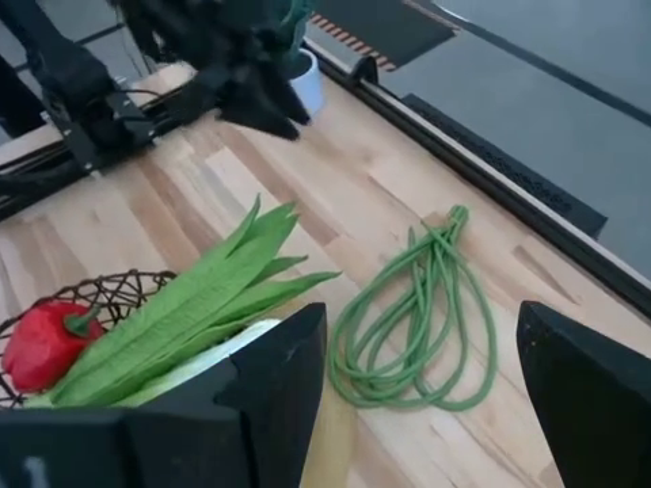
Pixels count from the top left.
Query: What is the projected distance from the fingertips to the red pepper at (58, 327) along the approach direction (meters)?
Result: approx. 0.263 meters
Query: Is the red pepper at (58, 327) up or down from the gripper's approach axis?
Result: down
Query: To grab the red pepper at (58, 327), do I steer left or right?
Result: left
